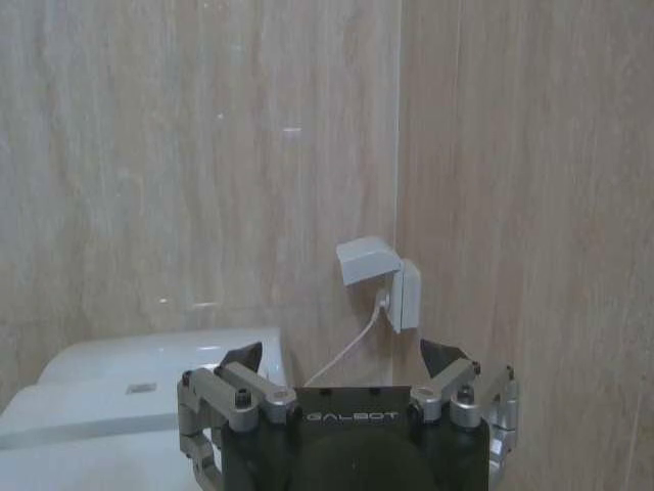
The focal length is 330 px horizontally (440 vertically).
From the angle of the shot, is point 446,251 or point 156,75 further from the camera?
point 156,75

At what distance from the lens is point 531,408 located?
0.376 meters

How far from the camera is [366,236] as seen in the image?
2.525 feet

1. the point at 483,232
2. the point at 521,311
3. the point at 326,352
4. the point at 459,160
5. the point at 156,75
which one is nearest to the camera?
the point at 521,311

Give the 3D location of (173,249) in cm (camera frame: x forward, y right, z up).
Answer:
(71.7, -33.9, 0.2)

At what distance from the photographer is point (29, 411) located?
474mm

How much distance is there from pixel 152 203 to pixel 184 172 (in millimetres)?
83

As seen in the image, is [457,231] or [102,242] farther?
[102,242]

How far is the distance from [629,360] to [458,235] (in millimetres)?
264

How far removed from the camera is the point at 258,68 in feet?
2.244

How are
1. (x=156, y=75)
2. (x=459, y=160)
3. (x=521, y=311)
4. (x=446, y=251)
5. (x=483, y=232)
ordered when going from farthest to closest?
(x=156, y=75), (x=446, y=251), (x=459, y=160), (x=483, y=232), (x=521, y=311)

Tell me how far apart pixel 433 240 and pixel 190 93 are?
20.74 inches

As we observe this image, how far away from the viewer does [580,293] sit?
0.314 meters

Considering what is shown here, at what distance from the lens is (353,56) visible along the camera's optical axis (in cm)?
70.7

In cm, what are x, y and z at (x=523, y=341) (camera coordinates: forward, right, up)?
(38.7, 22.6, -8.0)

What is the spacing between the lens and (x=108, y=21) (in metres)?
0.642

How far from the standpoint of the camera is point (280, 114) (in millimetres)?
703

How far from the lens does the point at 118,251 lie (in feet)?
2.304

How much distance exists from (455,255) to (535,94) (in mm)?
213

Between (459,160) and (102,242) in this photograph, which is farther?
(102,242)

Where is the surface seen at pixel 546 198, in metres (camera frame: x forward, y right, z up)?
(0.352, 0.230, 0.041)

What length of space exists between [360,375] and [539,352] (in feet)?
1.622

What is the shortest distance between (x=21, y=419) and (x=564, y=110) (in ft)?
2.423
